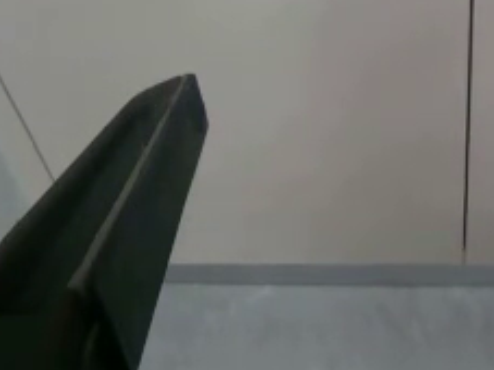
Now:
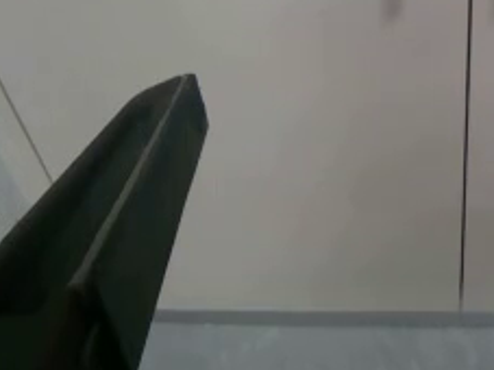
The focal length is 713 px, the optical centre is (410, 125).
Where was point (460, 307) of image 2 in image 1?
[463, 260]
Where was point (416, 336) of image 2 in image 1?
[417, 296]
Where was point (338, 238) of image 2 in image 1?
[332, 179]
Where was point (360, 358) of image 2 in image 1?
[357, 319]
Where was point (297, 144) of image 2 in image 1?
[285, 67]
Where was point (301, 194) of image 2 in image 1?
[291, 128]
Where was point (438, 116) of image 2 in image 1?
[440, 33]
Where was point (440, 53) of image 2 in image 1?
out of view
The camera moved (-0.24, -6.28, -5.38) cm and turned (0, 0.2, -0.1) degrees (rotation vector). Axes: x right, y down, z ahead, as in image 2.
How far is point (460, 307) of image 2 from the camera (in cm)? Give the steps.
Match in image 1: (463, 260)
Lens distortion: small
With the camera's turn undone = (463, 260) rotated by (0, -0.2, 0.1) degrees = (460, 260)
Parallax in y = 260 - 307 = -47 px
Pixels from centre = 260 - 125 = 135 px
Depth = (focal length * move down - pixels from centre * move ahead) / parallax = (713 * (-6.28) - 135 * (-5.38)) / (-47) = (-4477.64 - (-726.3)) / (-47) = -3751.34 / (-47) = 79.8 cm
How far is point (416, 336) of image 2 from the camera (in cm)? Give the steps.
Match in image 1: (417, 296)
Lens distortion: small
With the camera's turn undone = (417, 296) rotated by (0, -0.2, 0.1) degrees = (414, 296)
Parallax in y = 296 - 336 = -40 px
Pixels from centre = 296 - 125 = 171 px
Depth = (focal length * move down - pixels from centre * move ahead) / parallax = (713 * (-6.28) - 171 * (-5.38)) / (-40) = (-4477.64 - (-919.98)) / (-40) = -3557.66 / (-40) = 88.9 cm
